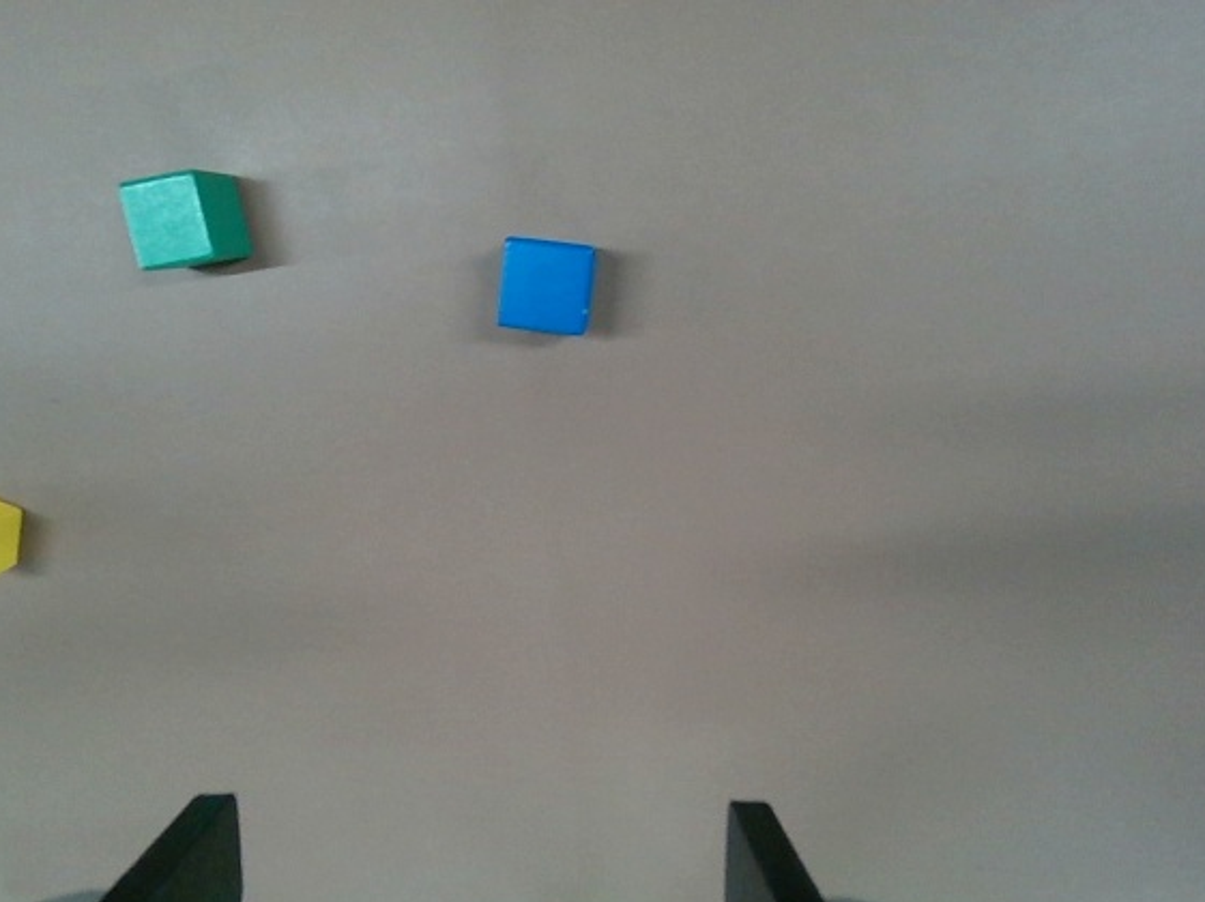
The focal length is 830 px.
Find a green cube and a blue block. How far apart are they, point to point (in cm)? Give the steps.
Green cube: at (185, 215), depth ~ 47.5 cm
Blue block: at (548, 273), depth ~ 46.7 cm
Offset across the image ~ 21.2 cm
Depth offset = 47.5 - 46.7 = 0.8 cm
Distance = sqrt(offset across the image**2 + depth offset**2) = sqrt(21.2**2 + 0.8**2) = 21.2 cm
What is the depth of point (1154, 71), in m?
0.436
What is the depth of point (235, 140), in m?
0.506
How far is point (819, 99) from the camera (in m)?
0.459
